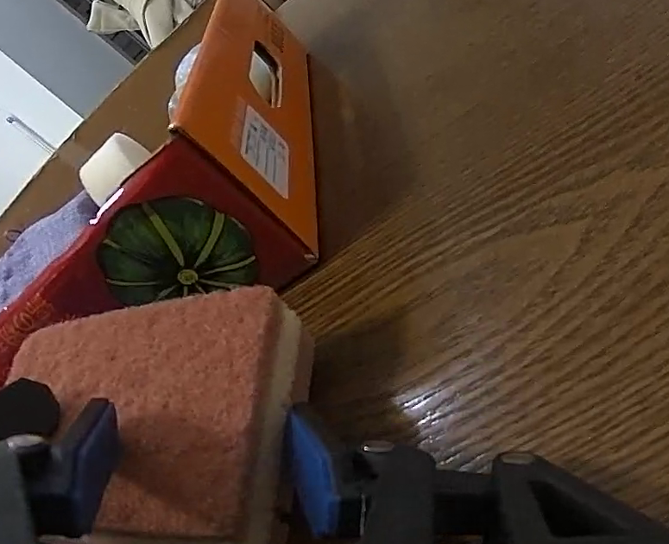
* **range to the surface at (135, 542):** 0.126 m
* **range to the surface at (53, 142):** 2.722 m
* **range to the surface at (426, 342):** 0.170 m
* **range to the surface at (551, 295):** 0.150 m
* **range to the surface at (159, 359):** 0.147 m
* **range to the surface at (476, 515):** 0.091 m
